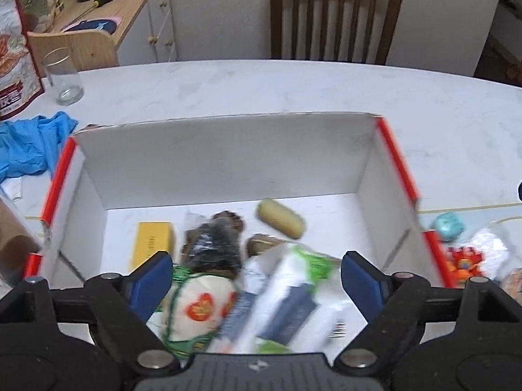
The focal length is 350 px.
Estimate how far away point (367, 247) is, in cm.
32.3
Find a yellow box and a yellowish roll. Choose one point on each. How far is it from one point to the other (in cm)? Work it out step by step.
Yellow box: pixel (154, 236), depth ≈ 29.4 cm
Yellowish roll: pixel (273, 213), depth ≈ 33.0 cm
Offset across the image ≈ 10.7 cm
Depth offset = 33.0 - 29.4 = 3.6 cm
Distance = √(offset across the image² + depth offset²) = √(10.7² + 3.6²) = 11.3 cm
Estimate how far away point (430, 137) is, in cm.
43.9
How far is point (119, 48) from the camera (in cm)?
58.3
